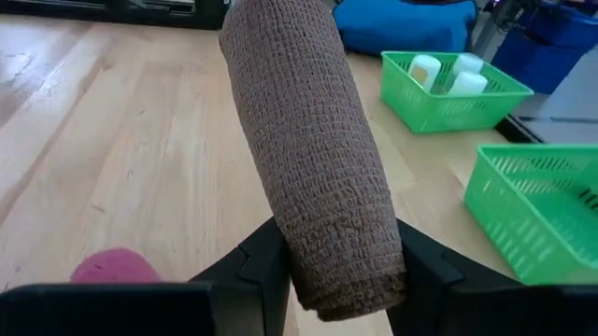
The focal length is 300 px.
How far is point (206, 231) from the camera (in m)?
0.220
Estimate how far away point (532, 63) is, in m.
2.477
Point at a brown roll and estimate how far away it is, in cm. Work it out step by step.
Position in the image: (313, 148)
Edges: (258, 171), (372, 134)
Size in the image = √((372 - 258)² + (171 - 134)²) = 120 px
Real size ≈ 3.5 cm
Distance from the camera = focal length · real size / size in the image = 300 · 3.5 / 120 = 8.8 cm
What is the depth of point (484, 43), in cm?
253.4
